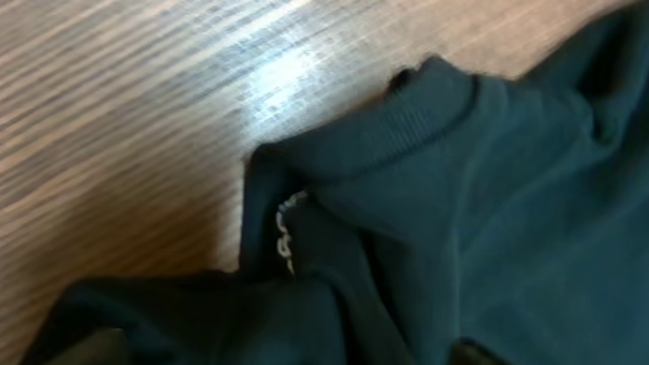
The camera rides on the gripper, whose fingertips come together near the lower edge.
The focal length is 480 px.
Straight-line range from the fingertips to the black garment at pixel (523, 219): 5 inches.
